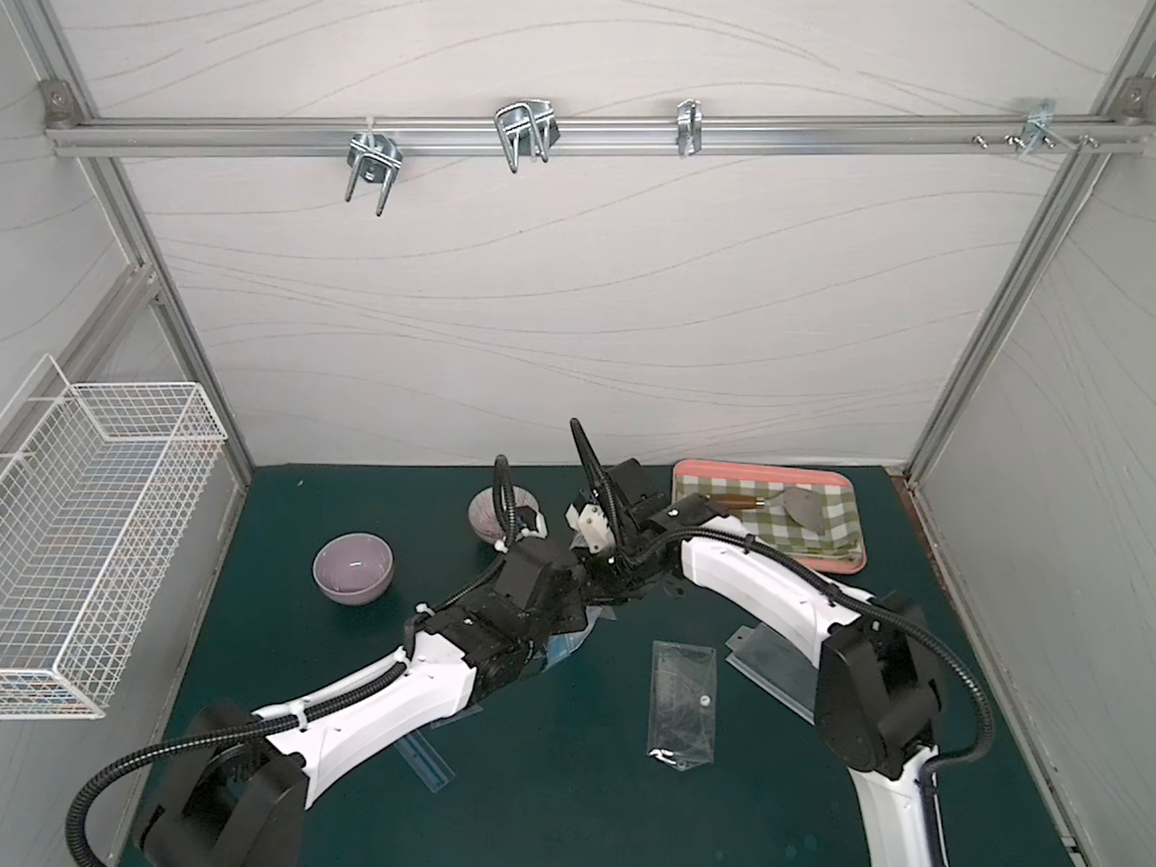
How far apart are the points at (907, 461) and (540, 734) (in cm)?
83.7
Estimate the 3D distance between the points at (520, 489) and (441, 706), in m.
0.598
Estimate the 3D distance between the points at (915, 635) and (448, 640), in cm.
38.4
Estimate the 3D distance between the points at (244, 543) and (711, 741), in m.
0.799
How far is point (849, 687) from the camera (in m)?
0.537
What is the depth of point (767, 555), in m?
0.636
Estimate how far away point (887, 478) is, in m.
1.243
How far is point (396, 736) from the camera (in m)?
0.558
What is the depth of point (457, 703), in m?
0.594
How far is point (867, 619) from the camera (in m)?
0.573
